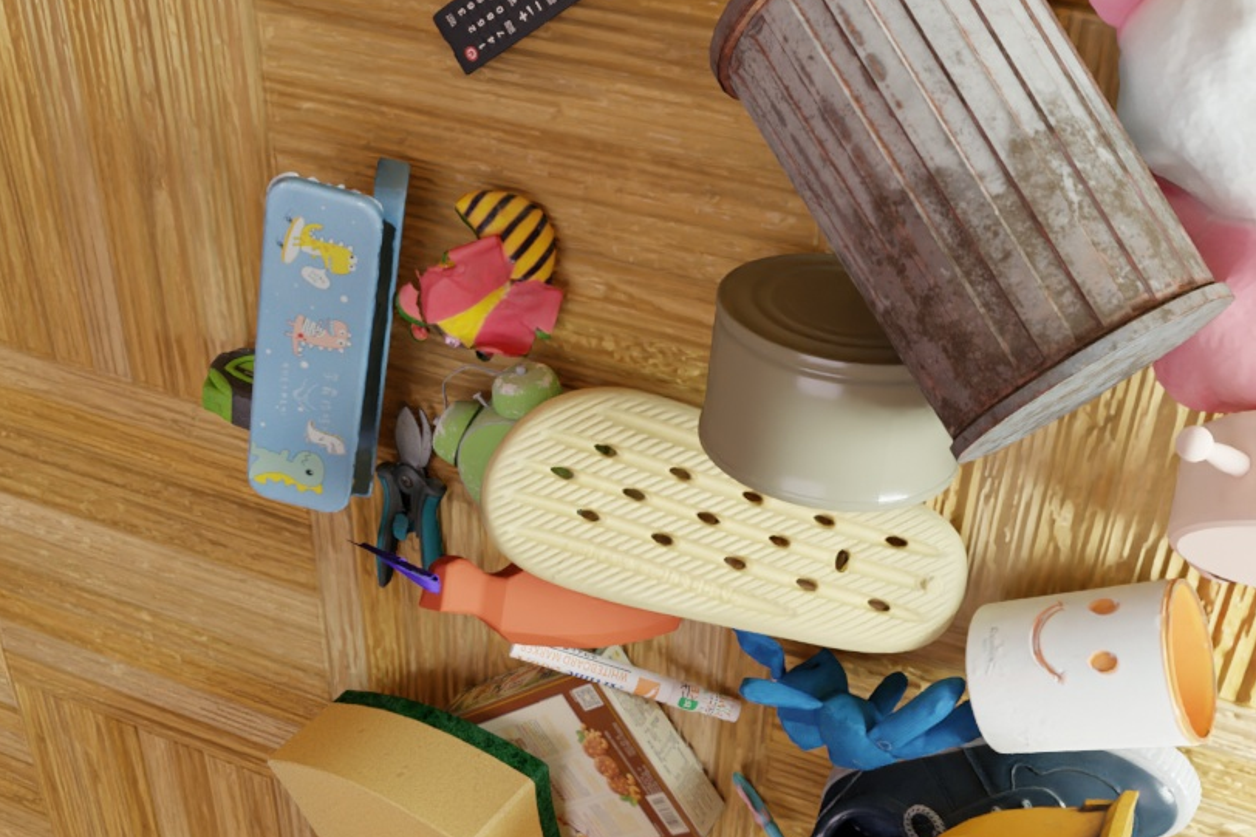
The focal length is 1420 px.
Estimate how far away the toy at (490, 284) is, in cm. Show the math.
Opposite edges: (483, 189), (483, 359)
Real span parallel to the image plane ~ 9.2 cm
Apparent span = 359 - 189 = 170 px
Depth = focal length * real span / apparent span = 1420 * 9.2 / 170 = 76.8 cm
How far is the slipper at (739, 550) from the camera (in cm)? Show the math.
Opposite edges: (488, 464), (966, 584)
Real span parallel to the image plane ~ 26.8 cm
Apparent span = sqrt((966 - 488)**2 + (584 - 464)**2) = 493 px
Depth = focal length * real span / apparent span = 1420 * 26.8 / 493 = 77.2 cm
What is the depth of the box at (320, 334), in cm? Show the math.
Opposite edges: (384, 158), (342, 509)
Real span parallel to the image plane ~ 20.0 cm
Apparent span = sqrt((384 - 342)**2 + (509 - 158)**2) = 354 px
Depth = focal length * real span / apparent span = 1420 * 20.0 / 354 = 80.2 cm
